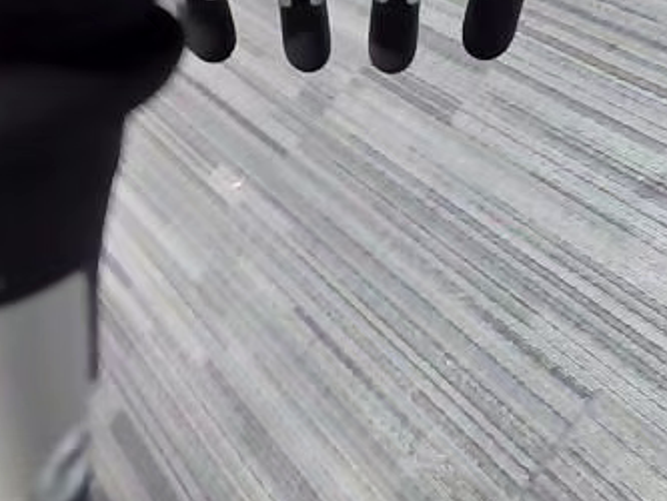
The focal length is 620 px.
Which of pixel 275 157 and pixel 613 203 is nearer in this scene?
pixel 613 203

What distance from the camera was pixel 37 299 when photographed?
0.081 meters

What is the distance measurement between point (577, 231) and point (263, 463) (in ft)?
1.263

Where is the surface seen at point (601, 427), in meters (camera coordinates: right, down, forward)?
(0.221, 0.145, 0.513)

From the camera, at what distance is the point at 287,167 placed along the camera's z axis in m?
0.764

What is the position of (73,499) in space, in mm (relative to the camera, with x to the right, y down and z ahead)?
(-41, 39, 107)

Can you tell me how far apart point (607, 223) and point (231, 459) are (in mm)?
443

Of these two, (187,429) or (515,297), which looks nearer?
(515,297)

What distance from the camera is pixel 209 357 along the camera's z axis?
0.731 m

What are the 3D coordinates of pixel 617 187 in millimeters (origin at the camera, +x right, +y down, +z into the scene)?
(263, -58, 556)

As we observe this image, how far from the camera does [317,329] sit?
672 mm

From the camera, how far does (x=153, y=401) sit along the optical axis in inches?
29.51

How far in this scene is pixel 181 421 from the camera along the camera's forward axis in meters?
0.723

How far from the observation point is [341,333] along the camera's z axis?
2.153 feet

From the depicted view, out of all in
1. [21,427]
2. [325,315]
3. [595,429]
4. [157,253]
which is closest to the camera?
[21,427]

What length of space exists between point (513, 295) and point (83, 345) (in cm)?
52.6

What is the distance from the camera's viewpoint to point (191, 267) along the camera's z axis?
0.790 meters

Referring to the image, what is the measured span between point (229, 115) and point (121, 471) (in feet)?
1.467

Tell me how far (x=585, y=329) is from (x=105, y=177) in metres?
0.531

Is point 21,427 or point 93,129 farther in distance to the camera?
point 21,427

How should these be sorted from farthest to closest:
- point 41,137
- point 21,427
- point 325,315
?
1. point 325,315
2. point 21,427
3. point 41,137

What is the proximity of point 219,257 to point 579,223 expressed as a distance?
0.420m

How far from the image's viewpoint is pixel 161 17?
69 mm
